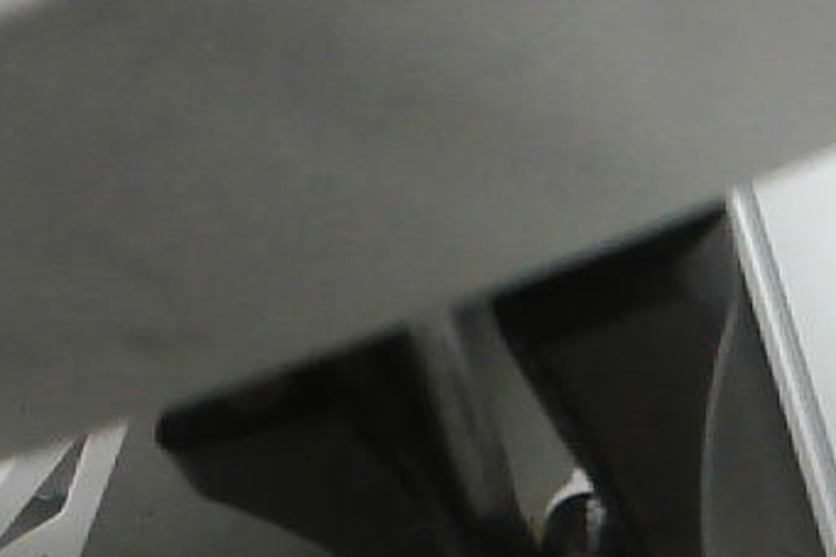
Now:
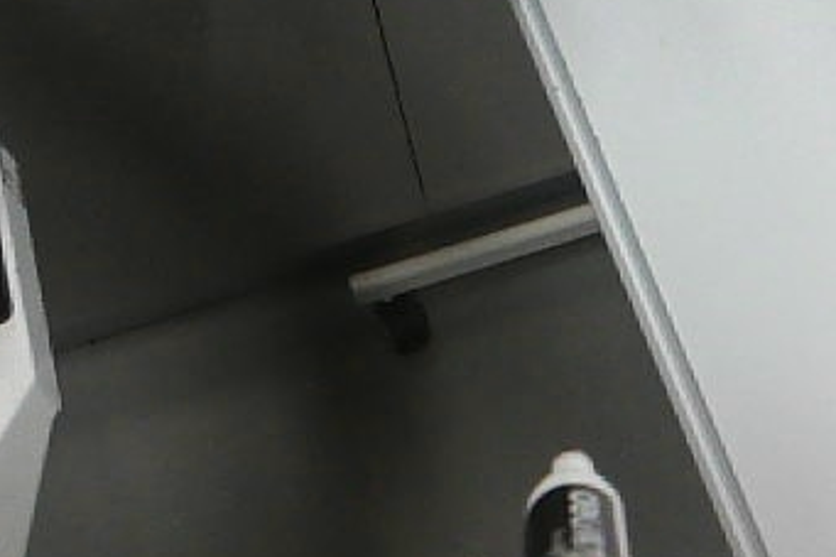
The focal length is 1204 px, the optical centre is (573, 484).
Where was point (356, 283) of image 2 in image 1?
hidden
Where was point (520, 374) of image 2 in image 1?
hidden
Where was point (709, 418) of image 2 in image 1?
[814, 405]
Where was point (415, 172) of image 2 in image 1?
hidden
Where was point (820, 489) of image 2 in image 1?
out of view
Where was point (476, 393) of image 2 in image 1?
hidden
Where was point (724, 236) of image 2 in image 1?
out of view
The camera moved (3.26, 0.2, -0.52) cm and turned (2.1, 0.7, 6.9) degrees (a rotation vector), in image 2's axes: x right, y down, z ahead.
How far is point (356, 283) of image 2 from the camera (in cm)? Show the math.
In image 1: hidden, so can't triangulate
Estimated depth ≈ 123.0 cm
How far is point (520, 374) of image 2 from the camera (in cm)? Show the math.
In image 1: hidden, so can't triangulate
Estimated depth ≈ 124.6 cm
